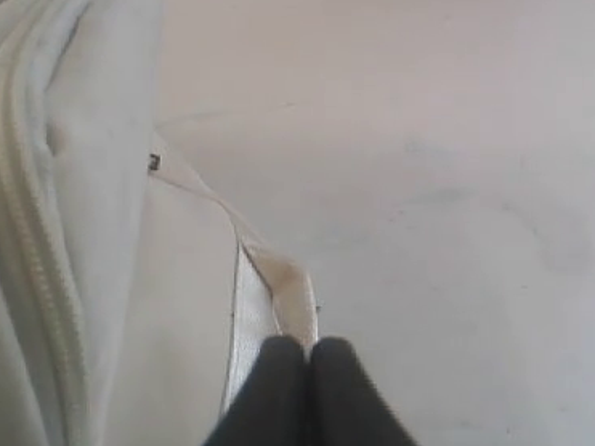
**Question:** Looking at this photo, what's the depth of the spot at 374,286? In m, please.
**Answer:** Approximately 0.372 m.

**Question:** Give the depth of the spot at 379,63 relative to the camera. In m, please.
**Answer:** Approximately 0.550 m.

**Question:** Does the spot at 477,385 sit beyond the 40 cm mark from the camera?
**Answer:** No.

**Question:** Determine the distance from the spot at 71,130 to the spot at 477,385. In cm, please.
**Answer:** Approximately 22.0 cm.

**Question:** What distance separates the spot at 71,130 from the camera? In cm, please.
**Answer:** Approximately 15.6 cm.

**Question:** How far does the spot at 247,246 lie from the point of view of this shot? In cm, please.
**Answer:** Approximately 33.7 cm.

